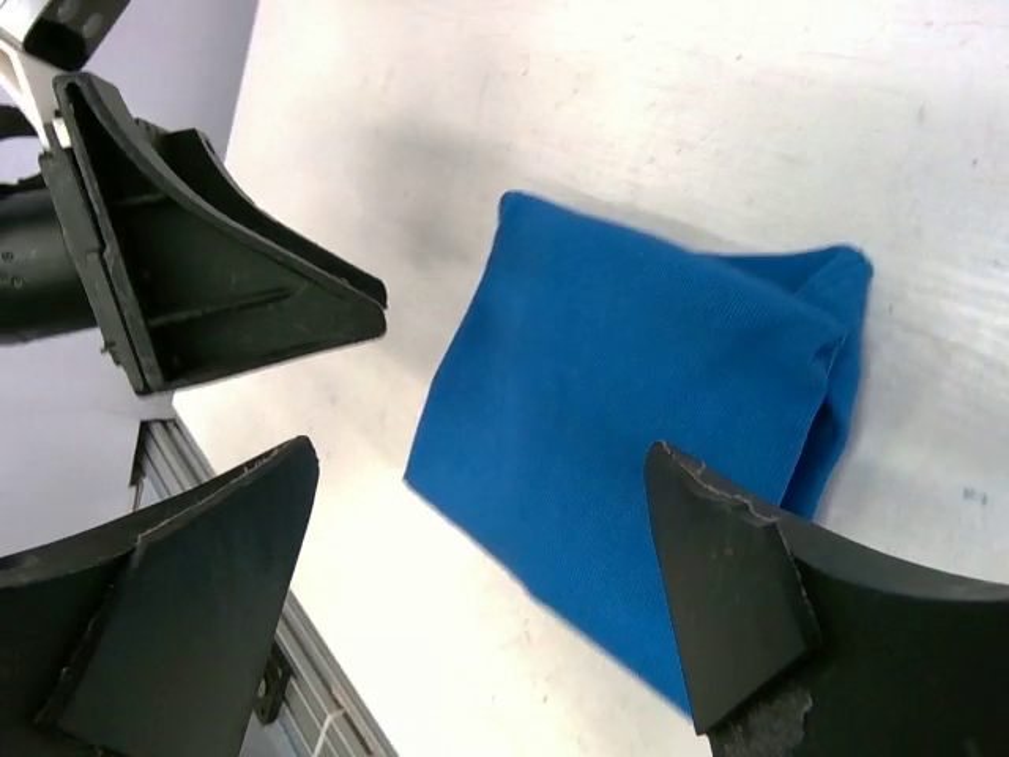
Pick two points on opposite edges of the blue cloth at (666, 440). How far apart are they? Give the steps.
Actual size ≈ 19.3 cm
Edges: (446, 356), (817, 498)
Size in pixels = √((817 − 446)² + (498 − 356)²) = 397 px
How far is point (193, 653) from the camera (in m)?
0.092
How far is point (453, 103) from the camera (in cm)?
39.9
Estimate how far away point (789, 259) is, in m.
0.251
